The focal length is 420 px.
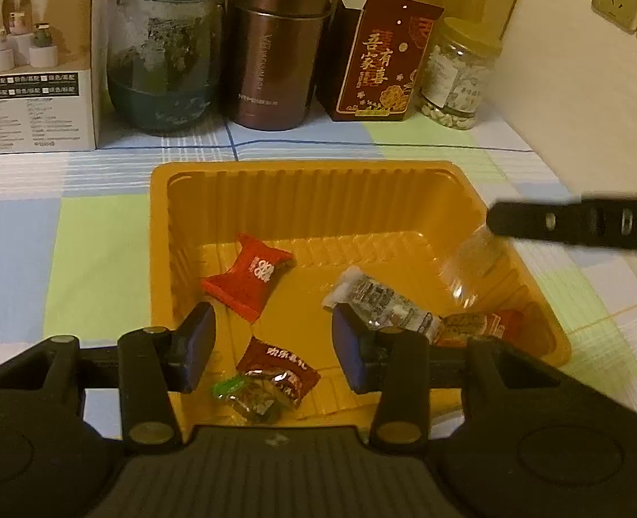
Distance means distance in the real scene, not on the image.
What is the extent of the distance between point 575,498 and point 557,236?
0.432 ft

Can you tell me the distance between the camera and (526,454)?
56 mm

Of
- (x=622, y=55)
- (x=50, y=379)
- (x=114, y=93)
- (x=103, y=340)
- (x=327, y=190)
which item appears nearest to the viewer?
(x=50, y=379)

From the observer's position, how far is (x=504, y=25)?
0.574 metres

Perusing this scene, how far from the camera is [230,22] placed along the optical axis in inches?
15.10

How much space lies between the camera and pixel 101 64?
1.114ft

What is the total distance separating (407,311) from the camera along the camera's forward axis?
1.016 ft

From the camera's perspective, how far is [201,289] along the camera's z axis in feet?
0.996

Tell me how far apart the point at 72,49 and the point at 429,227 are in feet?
1.195

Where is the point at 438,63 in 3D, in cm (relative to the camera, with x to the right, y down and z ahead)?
(16.9, -25.9, 51.6)

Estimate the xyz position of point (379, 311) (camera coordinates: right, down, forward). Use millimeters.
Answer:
(44, 39, 305)

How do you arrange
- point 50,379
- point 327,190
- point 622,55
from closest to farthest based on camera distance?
point 50,379
point 327,190
point 622,55

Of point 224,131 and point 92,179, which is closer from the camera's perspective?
point 92,179

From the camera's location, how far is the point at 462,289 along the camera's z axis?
1.166 feet

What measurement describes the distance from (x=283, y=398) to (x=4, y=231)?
0.263 meters

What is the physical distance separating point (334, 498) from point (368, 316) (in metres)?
0.252

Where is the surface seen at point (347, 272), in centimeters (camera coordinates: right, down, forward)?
(2.2, 1.0, 32.7)

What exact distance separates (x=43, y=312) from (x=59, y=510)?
268 mm

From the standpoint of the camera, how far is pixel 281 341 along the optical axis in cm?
29.8

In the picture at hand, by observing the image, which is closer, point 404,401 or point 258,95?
point 404,401

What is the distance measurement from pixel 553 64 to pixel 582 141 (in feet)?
0.410

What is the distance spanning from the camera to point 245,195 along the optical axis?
0.323 m

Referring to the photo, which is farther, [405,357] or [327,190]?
[327,190]
